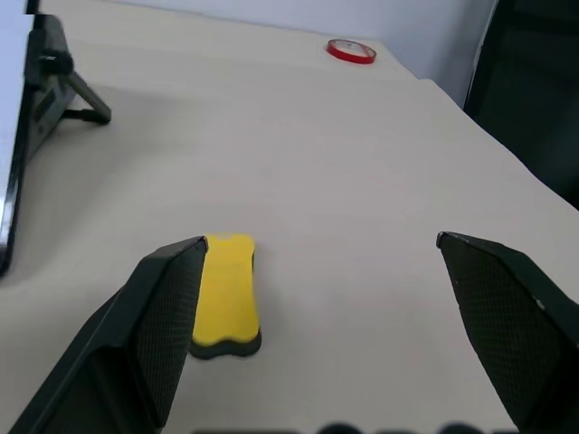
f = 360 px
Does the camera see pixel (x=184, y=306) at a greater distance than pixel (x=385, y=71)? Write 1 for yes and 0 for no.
0

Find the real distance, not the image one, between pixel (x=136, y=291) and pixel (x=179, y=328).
17 mm.

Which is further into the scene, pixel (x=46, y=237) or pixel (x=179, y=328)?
Pixel (x=46, y=237).

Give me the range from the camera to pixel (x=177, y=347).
79 mm.

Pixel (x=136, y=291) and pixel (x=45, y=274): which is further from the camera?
Pixel (x=45, y=274).

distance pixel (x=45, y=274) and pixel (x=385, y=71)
616 mm.

